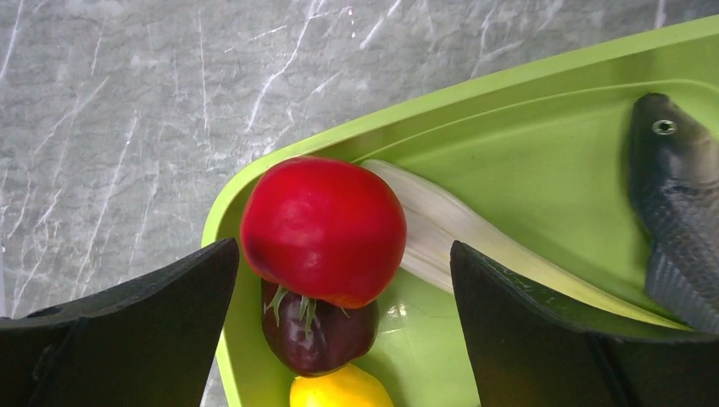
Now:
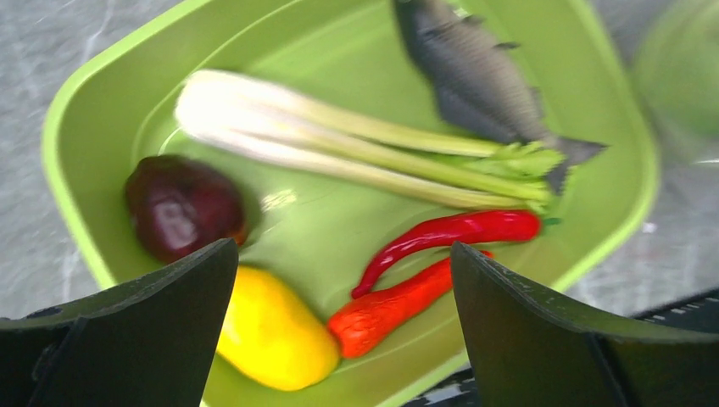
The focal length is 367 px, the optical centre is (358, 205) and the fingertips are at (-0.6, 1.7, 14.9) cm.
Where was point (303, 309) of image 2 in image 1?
out of view
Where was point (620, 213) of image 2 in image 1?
out of view
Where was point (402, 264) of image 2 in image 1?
out of view
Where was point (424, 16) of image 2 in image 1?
[682, 162]
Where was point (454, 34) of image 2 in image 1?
out of view
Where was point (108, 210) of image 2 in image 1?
[244, 296]
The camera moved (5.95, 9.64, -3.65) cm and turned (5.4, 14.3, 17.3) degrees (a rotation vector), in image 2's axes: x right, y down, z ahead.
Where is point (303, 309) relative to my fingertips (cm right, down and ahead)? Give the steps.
In image 1: out of view, so can't triangulate
Depth by eye ~ 26.8 cm
Right of the camera = (x - centre x) * depth / focal length = (303 - 358) * 26.8 / 367 = -4.0 cm
Down from the camera = (y - centre y) * depth / focal length = (309 - 205) * 26.8 / 367 = 7.6 cm
From the fingertips = (right, down, depth) - fingertips = (-4.0, 7.6, 26.8) - (-0.6, 1.7, 14.9) = (-3.4, 5.9, 11.9) cm
Is that point where the fingertips would close? no
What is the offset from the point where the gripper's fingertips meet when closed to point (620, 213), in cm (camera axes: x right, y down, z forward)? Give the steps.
In image 1: out of view, so can't triangulate
Depth by eye ~ 25.8 cm
Right of the camera ~ 18.6 cm
Down from the camera ~ 0.5 cm
From the fingertips = (right, down, depth) - fingertips = (18.6, 0.5, 25.8) - (-0.6, 1.7, 14.9) = (19.2, -1.2, 10.9) cm
Is that point where the fingertips would close? no
